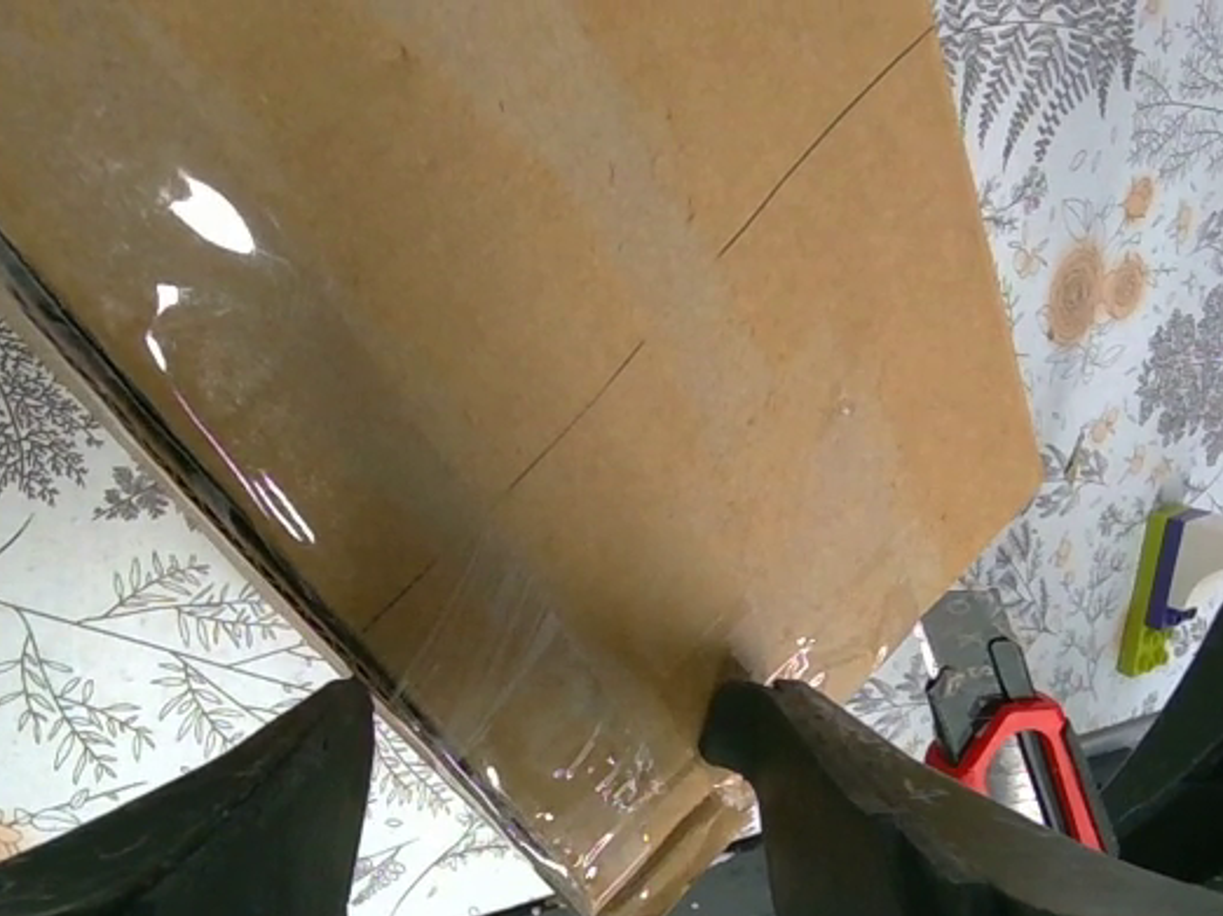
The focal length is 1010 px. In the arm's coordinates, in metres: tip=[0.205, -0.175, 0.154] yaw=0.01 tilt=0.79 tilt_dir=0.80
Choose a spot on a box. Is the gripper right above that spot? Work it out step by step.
Box: pixel (504, 279)
Going straight down, the gripper lands at: (573, 699)
Gap right in the picture ≈ -0.015 m
Gap up in the picture ≈ 0.060 m
Picture right, in the arm's axes = (cos(yaw), sin(yaw)) = (cos(0.01), sin(0.01)) = (1.000, 0.010)
Picture up, in the arm's axes = (-sin(yaw), cos(yaw)) = (-0.010, 1.000)
Move = gap right · picture right + gap up · picture up = -0.015 · (1.000, 0.010) + 0.060 · (-0.010, 1.000) = (-0.016, 0.060) m
New position = tip + move = (0.205, -0.175) + (-0.016, 0.060) = (0.189, -0.115) m
Distance to move = √((-0.016)² + 0.060²) = 0.062 m
Lined up (within 0.02 m)? 0.062 ≥ 0.02, so no
